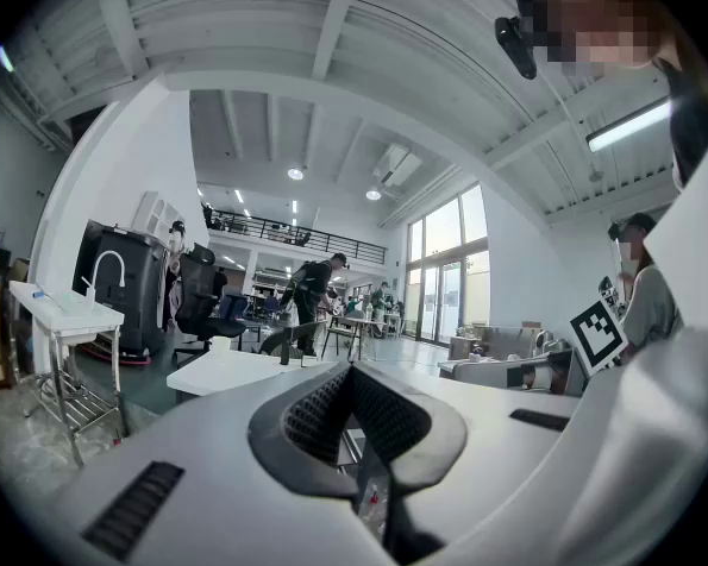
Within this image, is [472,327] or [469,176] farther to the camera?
[469,176]

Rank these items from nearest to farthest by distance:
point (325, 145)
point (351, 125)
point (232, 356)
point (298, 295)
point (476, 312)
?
point (232, 356), point (298, 295), point (476, 312), point (351, 125), point (325, 145)

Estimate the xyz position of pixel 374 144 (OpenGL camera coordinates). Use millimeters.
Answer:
(658, 4260, -4687)

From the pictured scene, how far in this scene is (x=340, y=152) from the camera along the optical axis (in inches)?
205.15

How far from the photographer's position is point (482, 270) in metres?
3.656

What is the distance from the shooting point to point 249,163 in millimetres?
5363

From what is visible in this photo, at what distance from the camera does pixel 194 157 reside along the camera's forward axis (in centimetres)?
410.2

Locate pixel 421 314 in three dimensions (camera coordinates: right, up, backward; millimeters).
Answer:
(2091, -981, -5375)

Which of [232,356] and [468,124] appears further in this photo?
[468,124]

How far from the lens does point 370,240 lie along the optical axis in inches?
285.44

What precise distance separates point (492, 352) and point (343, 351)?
8.708ft

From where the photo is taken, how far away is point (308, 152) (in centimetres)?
519.7

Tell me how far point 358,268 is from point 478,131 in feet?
18.837

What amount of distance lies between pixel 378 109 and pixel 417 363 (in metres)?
3.386

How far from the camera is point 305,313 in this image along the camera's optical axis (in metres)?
2.341

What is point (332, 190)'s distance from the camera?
6.612 meters

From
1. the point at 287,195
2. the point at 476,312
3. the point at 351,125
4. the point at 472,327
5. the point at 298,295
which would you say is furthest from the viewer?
the point at 287,195

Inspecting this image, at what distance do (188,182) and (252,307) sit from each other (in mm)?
3849

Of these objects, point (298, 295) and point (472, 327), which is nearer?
point (298, 295)

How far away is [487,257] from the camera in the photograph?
3562mm

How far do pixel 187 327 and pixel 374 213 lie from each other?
7335 mm

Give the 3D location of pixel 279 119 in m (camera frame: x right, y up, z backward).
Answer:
(-2.284, 5.067, -4.100)

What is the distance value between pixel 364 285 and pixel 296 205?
167.07 inches
